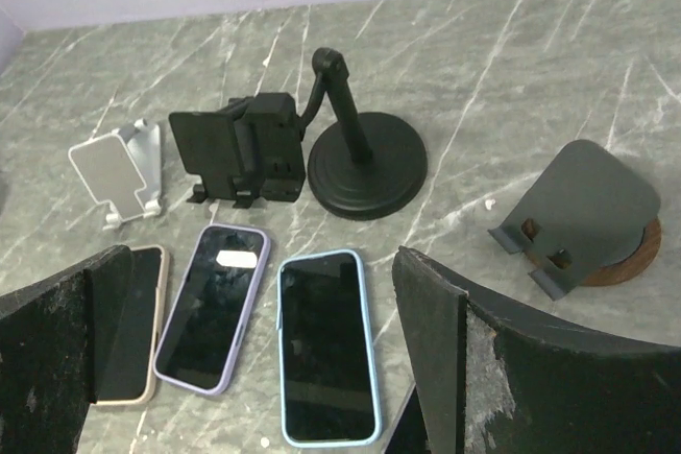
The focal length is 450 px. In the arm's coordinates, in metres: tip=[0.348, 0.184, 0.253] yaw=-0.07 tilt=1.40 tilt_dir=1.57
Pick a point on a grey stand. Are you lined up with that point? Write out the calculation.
Grey stand: pixel (582, 209)
Where the gripper would land if it went straight down: (376, 371)
Offset right in the image ≈ 0.152 m
Offset up in the image ≈ 0.085 m
Image right, in the arm's axes = (cos(yaw), sin(yaw)) = (cos(-0.07), sin(-0.07)) = (0.998, -0.070)
Image up, in the arm's axes = (-sin(yaw), cos(yaw)) = (0.070, 0.998)
Move = offset right × image right + offset up × image up = 0.152 × (0.998, -0.070) + 0.085 × (0.070, 0.998) = (0.158, 0.074) m
New position = tip + move = (0.348, 0.184) + (0.158, 0.074) = (0.506, 0.258) m
Distance to move = √(0.158² + 0.074²) = 0.174 m
Lined up (within 0.02 m)? 0.174 ≥ 0.02, so no
